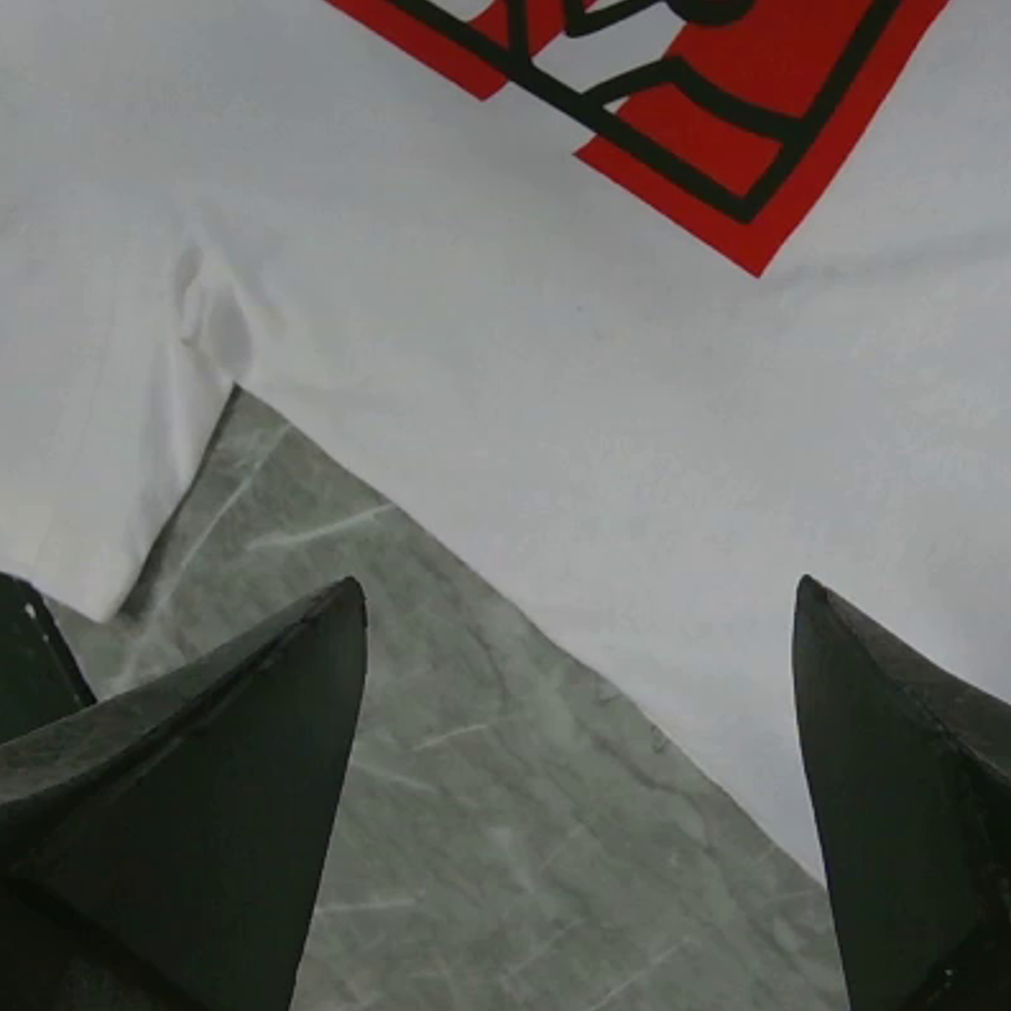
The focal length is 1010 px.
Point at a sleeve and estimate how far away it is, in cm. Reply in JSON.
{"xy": [42, 402], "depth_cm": 38.8}
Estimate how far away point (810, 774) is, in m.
0.135
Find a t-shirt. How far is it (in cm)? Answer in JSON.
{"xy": [700, 292], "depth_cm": 27.4}
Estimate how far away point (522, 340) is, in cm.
29.8
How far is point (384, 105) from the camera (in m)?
0.315
